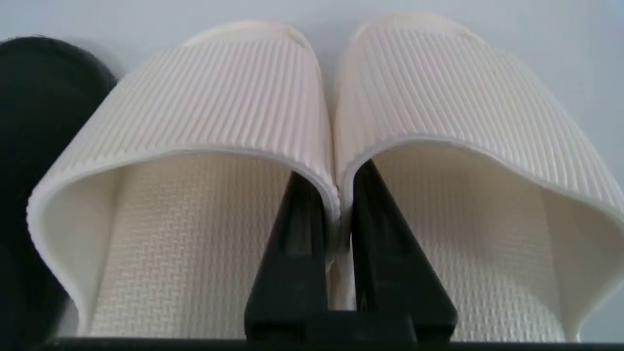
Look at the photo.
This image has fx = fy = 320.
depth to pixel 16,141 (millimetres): 172
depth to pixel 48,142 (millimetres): 172
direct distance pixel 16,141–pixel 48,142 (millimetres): 18
